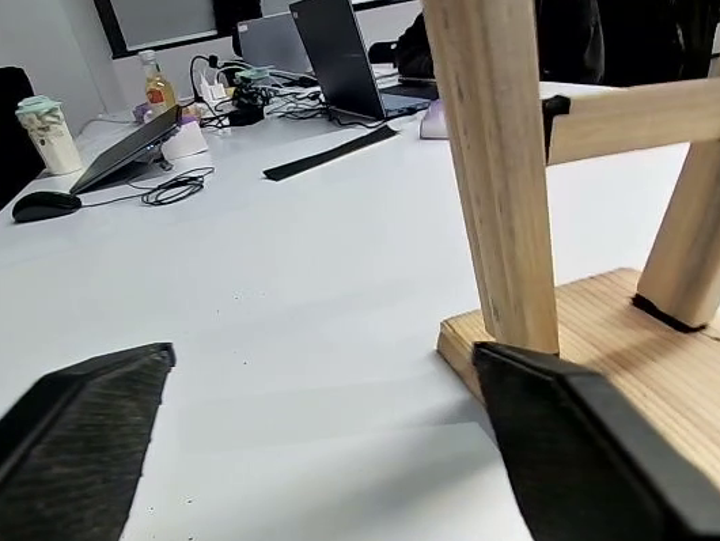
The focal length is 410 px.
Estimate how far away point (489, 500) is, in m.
0.192
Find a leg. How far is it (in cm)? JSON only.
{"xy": [477, 12], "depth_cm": 12.7}
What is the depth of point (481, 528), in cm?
18.2
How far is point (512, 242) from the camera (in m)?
0.168
